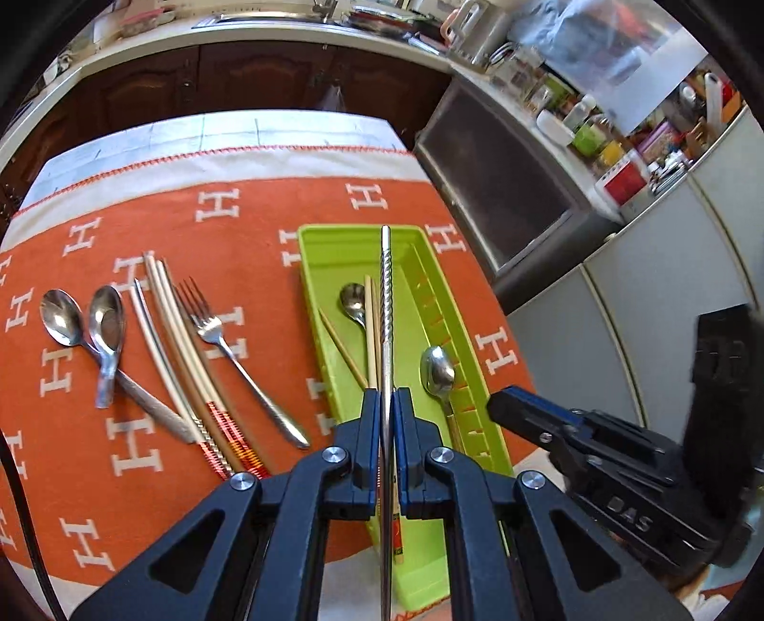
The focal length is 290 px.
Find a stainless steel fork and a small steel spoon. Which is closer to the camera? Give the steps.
Stainless steel fork: pixel (239, 363), depth ≈ 20.4 cm
Small steel spoon: pixel (352, 301), depth ≈ 24.4 cm
Comparison: 20.4 < 24.4
Closer to the camera: stainless steel fork
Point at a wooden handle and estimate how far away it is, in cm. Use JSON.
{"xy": [455, 432], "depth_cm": 23.4}
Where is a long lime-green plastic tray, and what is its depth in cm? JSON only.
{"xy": [311, 296], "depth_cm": 19.8}
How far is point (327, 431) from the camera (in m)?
0.207
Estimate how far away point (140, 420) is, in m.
0.156
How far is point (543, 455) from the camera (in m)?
0.264
